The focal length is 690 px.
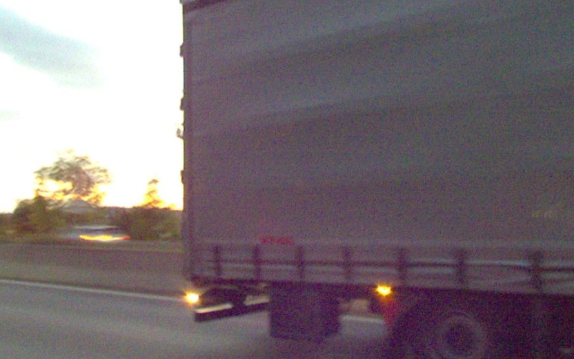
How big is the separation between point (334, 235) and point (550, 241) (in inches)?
75.9

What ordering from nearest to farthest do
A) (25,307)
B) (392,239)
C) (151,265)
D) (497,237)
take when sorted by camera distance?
(497,237) < (392,239) < (151,265) < (25,307)

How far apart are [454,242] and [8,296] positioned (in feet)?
32.9

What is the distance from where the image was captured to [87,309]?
11014mm

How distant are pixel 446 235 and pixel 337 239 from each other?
1061mm

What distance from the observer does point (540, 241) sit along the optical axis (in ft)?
17.9

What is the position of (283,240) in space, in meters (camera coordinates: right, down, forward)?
(-0.04, 0.60, 6.87)

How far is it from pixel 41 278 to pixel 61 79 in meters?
8.05

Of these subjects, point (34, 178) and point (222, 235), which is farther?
point (34, 178)

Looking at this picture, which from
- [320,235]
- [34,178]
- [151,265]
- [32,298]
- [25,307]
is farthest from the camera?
[34,178]

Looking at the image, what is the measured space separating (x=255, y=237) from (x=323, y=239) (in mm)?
838

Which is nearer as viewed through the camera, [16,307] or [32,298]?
[16,307]

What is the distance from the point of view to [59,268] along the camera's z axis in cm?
1549

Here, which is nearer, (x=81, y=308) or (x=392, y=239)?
(x=392, y=239)

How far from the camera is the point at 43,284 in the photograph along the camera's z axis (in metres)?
15.3

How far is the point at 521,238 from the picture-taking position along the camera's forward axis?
5.55m

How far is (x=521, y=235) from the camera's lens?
555 centimetres

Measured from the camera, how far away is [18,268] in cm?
1646

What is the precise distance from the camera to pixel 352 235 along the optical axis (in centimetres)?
644

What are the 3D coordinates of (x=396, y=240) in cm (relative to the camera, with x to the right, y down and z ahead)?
(95, 53, 615)

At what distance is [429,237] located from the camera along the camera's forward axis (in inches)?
236

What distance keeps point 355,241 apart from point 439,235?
31.3 inches

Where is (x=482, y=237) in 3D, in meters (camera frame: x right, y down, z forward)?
(1.58, 0.46, 5.73)
